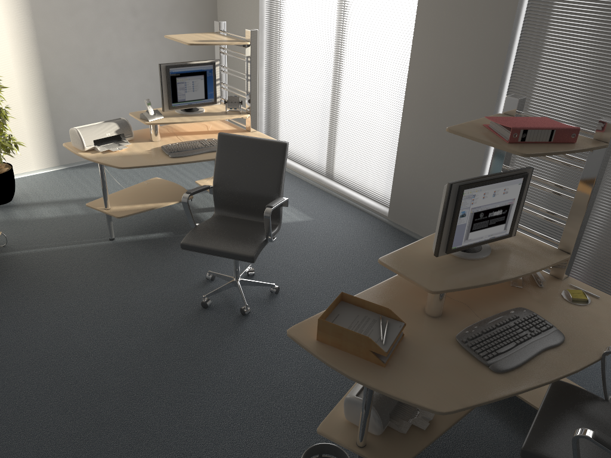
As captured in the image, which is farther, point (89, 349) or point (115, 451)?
point (89, 349)

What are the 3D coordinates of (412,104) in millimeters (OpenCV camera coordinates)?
(854, -997, 4219)

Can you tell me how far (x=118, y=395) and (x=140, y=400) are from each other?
0.13 meters

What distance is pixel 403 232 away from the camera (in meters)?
4.64

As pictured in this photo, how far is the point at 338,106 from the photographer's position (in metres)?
4.99

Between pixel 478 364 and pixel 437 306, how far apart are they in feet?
1.07

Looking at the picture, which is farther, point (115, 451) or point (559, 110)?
point (559, 110)

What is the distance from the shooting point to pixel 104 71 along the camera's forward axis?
17.7 feet

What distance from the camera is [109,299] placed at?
359 cm

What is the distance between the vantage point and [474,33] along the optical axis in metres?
3.65

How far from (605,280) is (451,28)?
6.64 feet

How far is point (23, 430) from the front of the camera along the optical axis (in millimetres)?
2627

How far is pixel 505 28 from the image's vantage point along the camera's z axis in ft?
11.4

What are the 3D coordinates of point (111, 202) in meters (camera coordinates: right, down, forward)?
(-1.56, -0.21, 4.25)

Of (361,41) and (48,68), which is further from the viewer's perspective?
(48,68)

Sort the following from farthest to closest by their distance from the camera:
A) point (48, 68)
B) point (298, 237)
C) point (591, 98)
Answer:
point (48, 68) → point (298, 237) → point (591, 98)

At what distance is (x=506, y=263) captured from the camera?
8.36 feet

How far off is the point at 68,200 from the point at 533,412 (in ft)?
13.6

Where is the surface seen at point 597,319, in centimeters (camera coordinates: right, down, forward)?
(135, 42, 245)

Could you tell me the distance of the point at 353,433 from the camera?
93.3 inches

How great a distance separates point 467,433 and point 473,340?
0.79 metres

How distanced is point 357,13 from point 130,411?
11.6 ft

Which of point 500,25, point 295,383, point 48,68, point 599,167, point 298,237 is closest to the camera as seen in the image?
point 599,167
